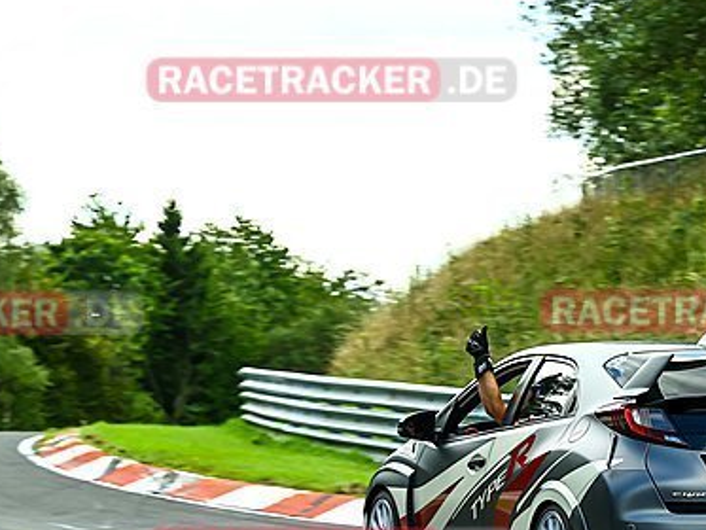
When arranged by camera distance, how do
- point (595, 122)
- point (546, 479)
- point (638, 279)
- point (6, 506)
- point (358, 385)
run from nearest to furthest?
1. point (546, 479)
2. point (6, 506)
3. point (358, 385)
4. point (638, 279)
5. point (595, 122)

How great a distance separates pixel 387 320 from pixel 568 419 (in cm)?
2540

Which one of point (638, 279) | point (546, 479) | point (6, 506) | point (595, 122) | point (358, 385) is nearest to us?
point (546, 479)

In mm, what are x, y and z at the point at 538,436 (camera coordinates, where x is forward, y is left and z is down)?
(11323, -988, 912)

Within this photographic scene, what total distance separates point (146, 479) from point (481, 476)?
1254cm

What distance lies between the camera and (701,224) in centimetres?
3099

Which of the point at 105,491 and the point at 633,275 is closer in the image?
the point at 105,491

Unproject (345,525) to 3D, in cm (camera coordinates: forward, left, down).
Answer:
(1865, 7, 229)

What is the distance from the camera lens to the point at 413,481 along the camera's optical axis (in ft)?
41.1

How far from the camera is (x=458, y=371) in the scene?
3073cm

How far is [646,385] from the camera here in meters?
10.7

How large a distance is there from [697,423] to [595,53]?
29237mm

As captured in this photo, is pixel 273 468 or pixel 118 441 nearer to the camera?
pixel 273 468

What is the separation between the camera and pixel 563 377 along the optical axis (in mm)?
11432

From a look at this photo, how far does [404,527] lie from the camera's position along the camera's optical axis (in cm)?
1257

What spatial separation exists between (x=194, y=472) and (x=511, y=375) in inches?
459

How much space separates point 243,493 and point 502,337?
10.6 m

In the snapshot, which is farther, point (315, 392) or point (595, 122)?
point (595, 122)

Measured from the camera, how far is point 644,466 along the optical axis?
34.6 ft

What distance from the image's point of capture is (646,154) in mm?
39268

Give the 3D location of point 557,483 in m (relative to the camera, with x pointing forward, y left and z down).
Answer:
(10.95, -1.05, 1.13)

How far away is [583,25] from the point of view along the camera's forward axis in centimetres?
4009

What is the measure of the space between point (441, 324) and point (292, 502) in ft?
45.6
